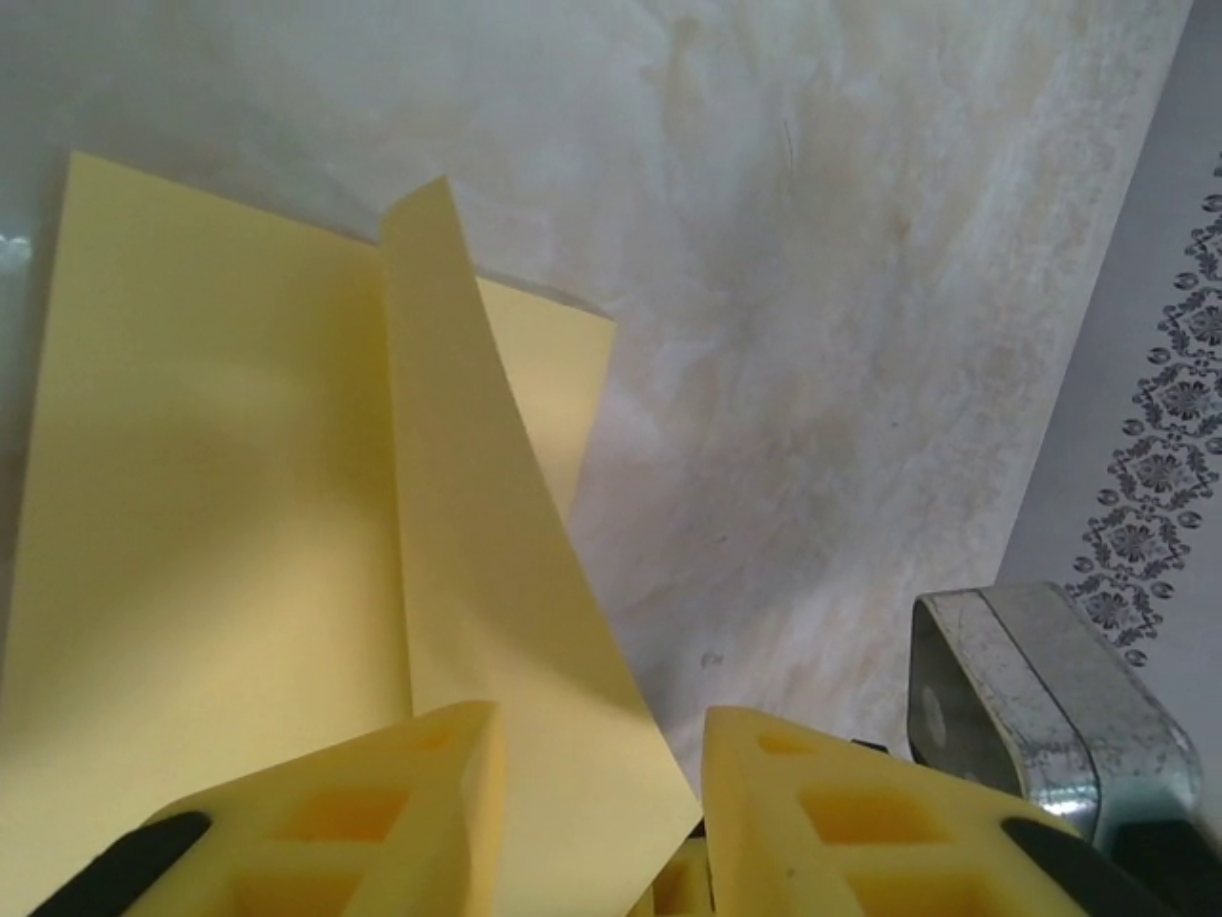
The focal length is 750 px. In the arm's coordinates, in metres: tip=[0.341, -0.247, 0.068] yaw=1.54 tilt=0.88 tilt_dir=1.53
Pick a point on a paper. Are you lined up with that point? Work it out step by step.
Paper: pixel (205, 631)
Where the gripper would land if lowered vertically: (360, 583)
Error right in the picture ~ -0.024 m
Error up in the picture ~ 0.004 m
Picture right, in the arm's axes = (cos(yaw), sin(yaw)) = (cos(1.54), sin(1.54)) = (0.031, 1.000)
Picture up, in the arm's axes = (-sin(yaw), cos(yaw)) = (-1.000, 0.031)
Move = error right * picture right + error up * picture up = -0.024 * (0.031, 1.000) + 0.004 * (-1.000, 0.031) = (-0.005, -0.024) m
New position = tip + move = (0.341, -0.247) + (-0.005, -0.024) = (0.336, -0.271) m
Length of the move = sqrt((-0.005)**2 + (-0.024)**2) = 0.025 m
Lined up (within 0.02 m)? 0.025 >= 0.02, so no
